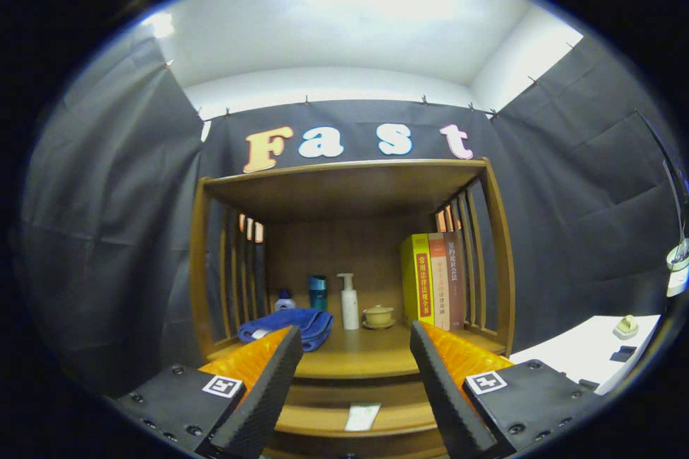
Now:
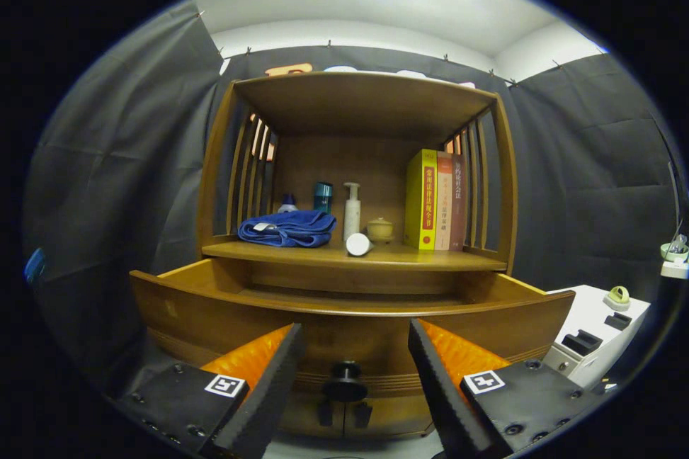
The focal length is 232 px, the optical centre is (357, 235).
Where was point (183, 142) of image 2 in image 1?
[175, 221]
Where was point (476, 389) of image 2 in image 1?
on the gripper
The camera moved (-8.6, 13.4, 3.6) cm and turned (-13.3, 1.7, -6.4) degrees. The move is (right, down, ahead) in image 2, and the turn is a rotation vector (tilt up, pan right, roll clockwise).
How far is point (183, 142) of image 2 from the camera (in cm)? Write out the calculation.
Match in image 1: (175, 221)
Lens distortion: too large to triangulate
Depth ~ 85.0 cm
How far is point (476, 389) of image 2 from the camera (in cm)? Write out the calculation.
Match in image 1: it moves with the camera, so can't triangulate
Depth ~ 6.0 cm
